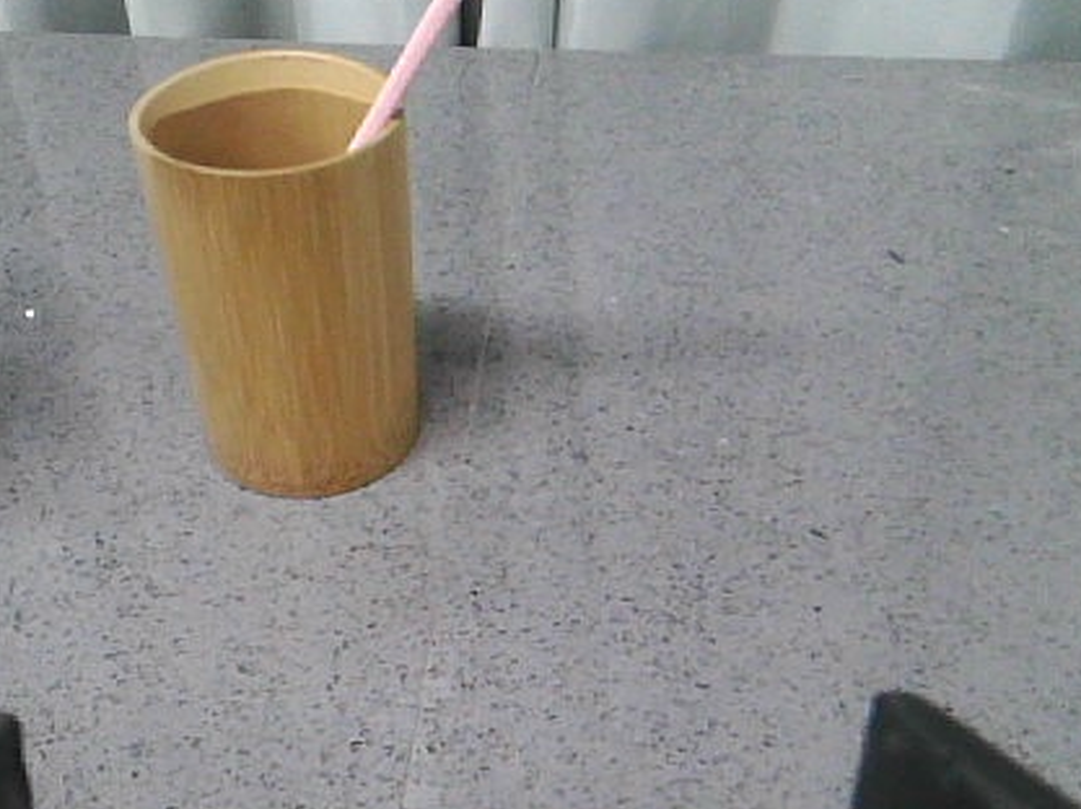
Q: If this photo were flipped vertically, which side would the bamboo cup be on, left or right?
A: left
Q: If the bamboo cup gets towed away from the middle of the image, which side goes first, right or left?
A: left
